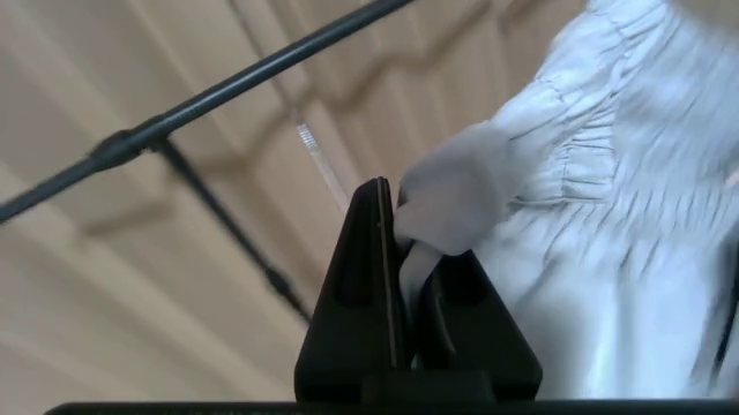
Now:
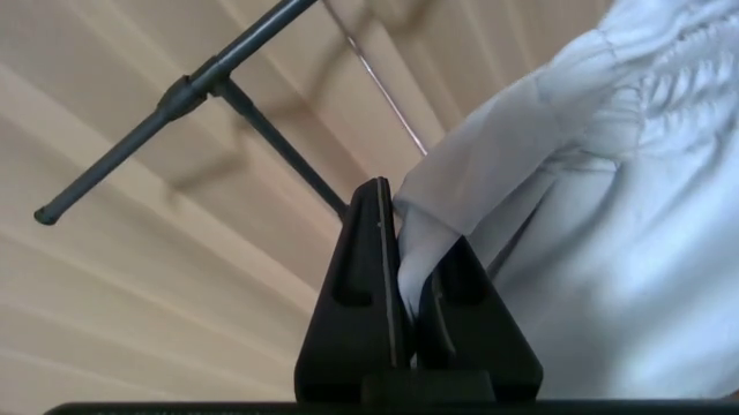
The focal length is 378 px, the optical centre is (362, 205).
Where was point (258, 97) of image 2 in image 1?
[194, 155]
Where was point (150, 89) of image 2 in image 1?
[78, 131]
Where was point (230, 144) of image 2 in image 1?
[158, 193]
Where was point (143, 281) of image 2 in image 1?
[28, 334]
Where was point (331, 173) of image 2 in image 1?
[261, 230]
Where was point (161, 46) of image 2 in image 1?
[98, 93]
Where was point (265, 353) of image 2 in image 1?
hidden
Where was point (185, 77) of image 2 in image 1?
[122, 132]
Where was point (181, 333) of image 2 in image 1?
[65, 396]
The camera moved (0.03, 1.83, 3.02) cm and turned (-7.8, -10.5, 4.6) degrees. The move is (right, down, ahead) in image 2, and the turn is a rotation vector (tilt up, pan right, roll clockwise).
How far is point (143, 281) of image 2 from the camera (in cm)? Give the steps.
In image 1: (28, 334)
Lens distortion: small
With the camera's turn undone = (28, 334) rotated by (7.8, 10.5, -4.6) degrees = (152, 286)
Disparity in x = 152 − 143 = 9 px, too small to triangulate
Depth by eye ≈ 76.8 cm
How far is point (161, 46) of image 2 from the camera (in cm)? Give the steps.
In image 1: (98, 93)
Lens distortion: small
With the camera's turn undone = (98, 93) rotated by (7.8, 10.5, -4.6) degrees = (172, 68)
Disparity in y = 68 − 46 = 22 px
Pixels from centre = 68 − 205 = -137 px
Depth = (focal length × move down − pixels from centre × move ahead) ÷ disparity = (378 × 1.83 − (-137) × 3.02) ÷ 22 = (691.74 − (-413.74)) ÷ 22 = 1105.48 ÷ 22 = 50.2 cm
